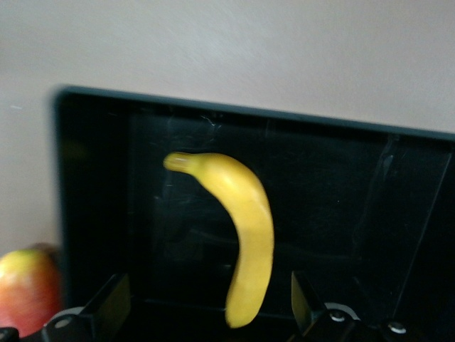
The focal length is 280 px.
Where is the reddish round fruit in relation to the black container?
Next to it, on the left

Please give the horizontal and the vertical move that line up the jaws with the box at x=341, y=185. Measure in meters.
0.118 meters right; 0.042 meters up

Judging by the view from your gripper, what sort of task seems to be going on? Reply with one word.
Picking

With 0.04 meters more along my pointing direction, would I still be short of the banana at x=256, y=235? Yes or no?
Yes

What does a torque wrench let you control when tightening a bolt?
How tightly it's turned

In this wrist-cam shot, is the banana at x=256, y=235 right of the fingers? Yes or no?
Yes

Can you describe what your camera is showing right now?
I'm looking at a black tray or open box on a pale surface, with a yellow banana in it. At the left edge there's a round red and yellow fruit that looks like an apple, partly out of view. The dark fingers of my gripper show along the bottom.

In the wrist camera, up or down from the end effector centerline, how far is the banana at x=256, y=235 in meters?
0.003 meters up

